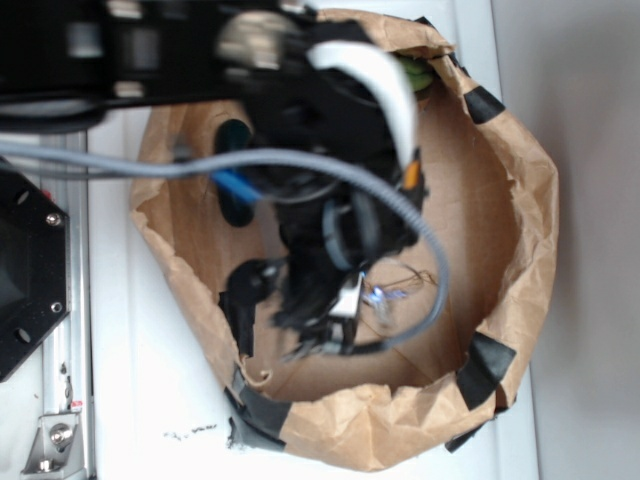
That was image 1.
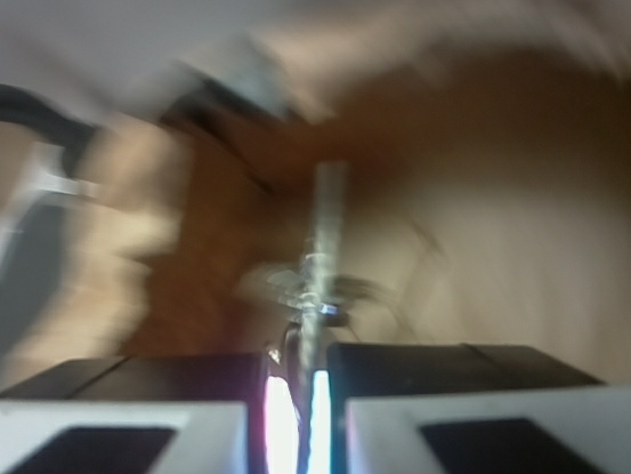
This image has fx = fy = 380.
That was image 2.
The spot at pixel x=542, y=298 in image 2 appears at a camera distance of 16.0 cm.
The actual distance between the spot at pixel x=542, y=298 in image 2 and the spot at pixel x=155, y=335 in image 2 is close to 16.9 cm.
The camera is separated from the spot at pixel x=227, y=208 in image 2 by 18.2 cm.
